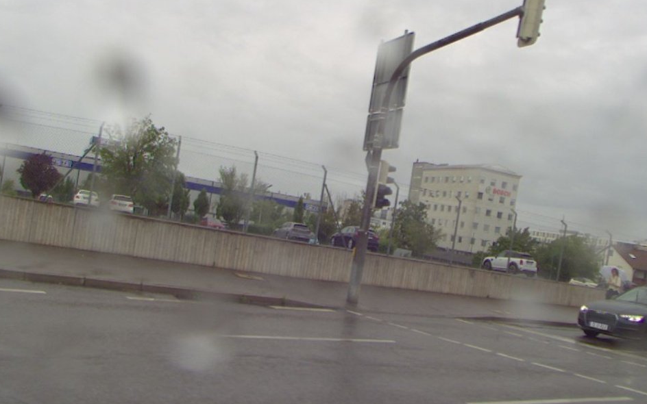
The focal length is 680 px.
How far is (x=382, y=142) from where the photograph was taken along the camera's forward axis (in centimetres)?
1581

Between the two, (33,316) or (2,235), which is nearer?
(33,316)

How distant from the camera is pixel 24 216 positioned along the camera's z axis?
16.3 meters

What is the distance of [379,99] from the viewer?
16869 mm

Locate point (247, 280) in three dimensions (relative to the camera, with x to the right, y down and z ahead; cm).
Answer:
(-178, 179, 1596)

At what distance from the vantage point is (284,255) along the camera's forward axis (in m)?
17.8

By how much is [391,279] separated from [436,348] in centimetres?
890

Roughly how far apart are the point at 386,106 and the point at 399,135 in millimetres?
776

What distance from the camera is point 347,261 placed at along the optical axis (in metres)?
18.7

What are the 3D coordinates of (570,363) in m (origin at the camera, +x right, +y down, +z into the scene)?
(4.08, 2.58, 11.07)

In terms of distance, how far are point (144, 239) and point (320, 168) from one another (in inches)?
198

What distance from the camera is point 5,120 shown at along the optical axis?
1643cm

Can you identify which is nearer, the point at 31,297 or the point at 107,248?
the point at 31,297

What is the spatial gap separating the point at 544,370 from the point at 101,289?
25.2ft

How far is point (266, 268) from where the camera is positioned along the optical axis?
17573mm

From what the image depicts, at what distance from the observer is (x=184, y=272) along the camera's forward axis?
50.8 feet

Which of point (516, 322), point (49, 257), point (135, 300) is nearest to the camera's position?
point (135, 300)

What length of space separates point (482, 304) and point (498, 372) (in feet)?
35.1

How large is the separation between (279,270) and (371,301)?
2.71 meters

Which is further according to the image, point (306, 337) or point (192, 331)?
point (306, 337)

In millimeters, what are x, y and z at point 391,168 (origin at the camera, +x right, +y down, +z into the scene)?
(1624, -769, 16104)

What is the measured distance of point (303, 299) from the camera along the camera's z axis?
14.5m

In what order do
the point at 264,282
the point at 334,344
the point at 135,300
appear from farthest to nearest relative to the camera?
the point at 264,282
the point at 135,300
the point at 334,344
